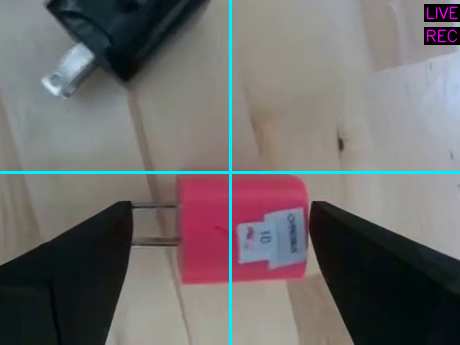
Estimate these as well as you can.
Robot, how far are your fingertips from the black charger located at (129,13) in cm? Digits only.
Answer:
6.7
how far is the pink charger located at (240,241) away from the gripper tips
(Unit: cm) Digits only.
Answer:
1.1
